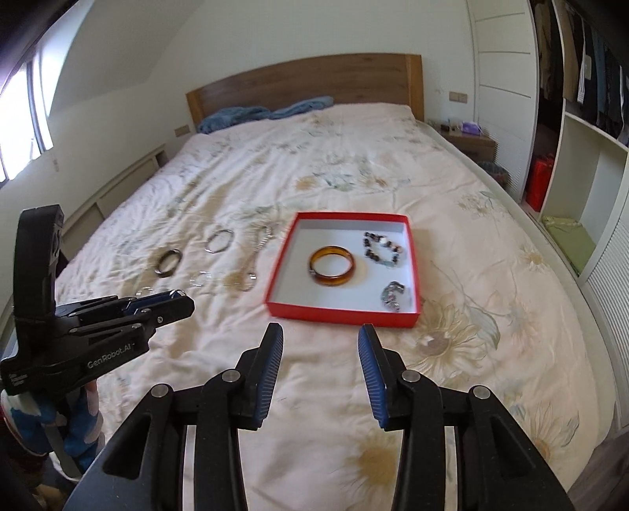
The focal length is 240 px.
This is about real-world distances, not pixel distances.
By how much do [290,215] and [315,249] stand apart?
134 millimetres

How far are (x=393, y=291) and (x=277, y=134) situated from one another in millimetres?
1103

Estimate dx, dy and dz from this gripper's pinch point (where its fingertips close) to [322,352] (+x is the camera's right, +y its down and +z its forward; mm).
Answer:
(2, 68, 158)

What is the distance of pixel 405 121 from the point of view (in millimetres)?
1128

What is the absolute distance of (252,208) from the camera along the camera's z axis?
0.575 metres

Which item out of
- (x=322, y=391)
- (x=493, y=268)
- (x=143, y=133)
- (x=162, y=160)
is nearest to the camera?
(x=322, y=391)

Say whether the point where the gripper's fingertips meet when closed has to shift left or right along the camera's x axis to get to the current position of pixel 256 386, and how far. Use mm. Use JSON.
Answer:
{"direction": "left", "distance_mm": 22}

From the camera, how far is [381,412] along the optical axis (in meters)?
0.070

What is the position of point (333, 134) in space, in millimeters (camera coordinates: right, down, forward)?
(64, -641, 1035)

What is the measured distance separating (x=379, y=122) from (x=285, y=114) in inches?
23.29

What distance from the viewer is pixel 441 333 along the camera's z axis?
279 millimetres

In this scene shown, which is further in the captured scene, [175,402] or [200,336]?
[200,336]

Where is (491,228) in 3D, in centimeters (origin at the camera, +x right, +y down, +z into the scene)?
(33.5, -7.8, 38.6)

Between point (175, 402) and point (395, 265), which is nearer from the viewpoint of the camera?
point (175, 402)

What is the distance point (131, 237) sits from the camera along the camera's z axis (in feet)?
2.029

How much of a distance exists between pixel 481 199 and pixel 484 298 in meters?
0.306

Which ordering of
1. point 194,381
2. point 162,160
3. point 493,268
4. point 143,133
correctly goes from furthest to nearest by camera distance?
point 162,160 > point 143,133 > point 493,268 > point 194,381

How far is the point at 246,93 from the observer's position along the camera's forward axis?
144.9 cm

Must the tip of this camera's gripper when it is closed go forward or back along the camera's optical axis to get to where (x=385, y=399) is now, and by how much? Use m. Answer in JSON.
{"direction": "back", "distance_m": 0.059}

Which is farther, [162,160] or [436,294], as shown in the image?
[162,160]

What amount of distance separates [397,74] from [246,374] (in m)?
1.959

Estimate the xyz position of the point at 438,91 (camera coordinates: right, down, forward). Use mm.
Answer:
(924, -1376, 1350)

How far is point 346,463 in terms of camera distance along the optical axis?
0.173 meters

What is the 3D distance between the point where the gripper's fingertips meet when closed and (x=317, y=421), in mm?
160

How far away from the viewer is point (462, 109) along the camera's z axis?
141.0 centimetres

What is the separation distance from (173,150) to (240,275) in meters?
2.248

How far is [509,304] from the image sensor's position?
0.272m
